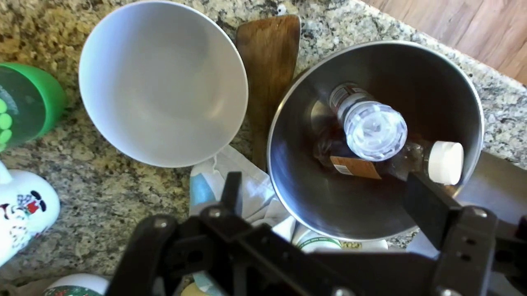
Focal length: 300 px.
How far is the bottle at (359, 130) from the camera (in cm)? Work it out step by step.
Actual size ≈ 4.5 cm
Endpoints: (349, 147), (378, 102)
Size in the image = √((378 − 349)² + (147 − 102)²) = 54 px
Depth = focal length × actual size ÷ size in the image = 300 × 4.5 ÷ 54 = 25.0 cm
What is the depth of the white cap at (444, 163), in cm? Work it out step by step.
Actual size ≈ 3.9 cm
Endpoints: (443, 183), (447, 141)
Size in the image = √((447 − 443)² + (183 − 141)²) = 42 px
Depth = focal length × actual size ÷ size in the image = 300 × 3.9 ÷ 42 = 27.9 cm
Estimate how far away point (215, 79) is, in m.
0.36
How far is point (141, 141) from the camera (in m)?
0.35
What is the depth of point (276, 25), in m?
0.34
